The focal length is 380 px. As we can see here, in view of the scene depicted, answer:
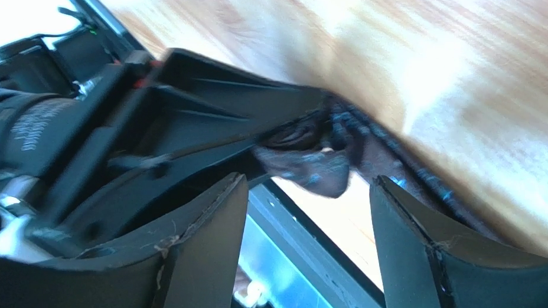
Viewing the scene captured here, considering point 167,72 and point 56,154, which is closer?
point 56,154

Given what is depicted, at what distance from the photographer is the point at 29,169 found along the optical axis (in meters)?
0.161

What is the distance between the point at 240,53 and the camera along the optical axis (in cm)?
24.1

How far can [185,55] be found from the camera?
185 millimetres

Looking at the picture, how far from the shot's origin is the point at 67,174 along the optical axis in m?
0.155

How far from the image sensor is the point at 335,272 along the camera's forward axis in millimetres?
347

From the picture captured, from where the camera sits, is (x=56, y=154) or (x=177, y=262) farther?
(x=56, y=154)

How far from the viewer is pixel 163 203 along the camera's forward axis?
0.574 ft

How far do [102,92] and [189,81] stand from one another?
39 millimetres

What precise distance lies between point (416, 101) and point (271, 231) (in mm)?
318

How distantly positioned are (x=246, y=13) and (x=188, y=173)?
0.096 meters

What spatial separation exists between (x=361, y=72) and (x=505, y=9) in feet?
0.222

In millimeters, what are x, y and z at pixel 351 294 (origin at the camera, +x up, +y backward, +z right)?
(-128, -347, 71)

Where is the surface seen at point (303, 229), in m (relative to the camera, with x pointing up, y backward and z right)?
(-0.067, -0.346, 0.028)

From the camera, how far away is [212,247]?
0.104 meters

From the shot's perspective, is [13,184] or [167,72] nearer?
[13,184]

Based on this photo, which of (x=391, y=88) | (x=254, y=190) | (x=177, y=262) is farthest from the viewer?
(x=254, y=190)

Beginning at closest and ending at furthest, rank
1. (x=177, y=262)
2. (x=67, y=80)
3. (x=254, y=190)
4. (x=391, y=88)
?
(x=177, y=262), (x=391, y=88), (x=254, y=190), (x=67, y=80)

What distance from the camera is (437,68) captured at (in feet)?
0.403

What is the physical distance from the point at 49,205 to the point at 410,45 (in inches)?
5.63

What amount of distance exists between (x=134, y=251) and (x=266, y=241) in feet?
1.400

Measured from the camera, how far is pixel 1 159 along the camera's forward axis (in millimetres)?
180

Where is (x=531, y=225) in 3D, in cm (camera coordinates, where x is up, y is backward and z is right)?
(-2.6, -12.9, 9.3)
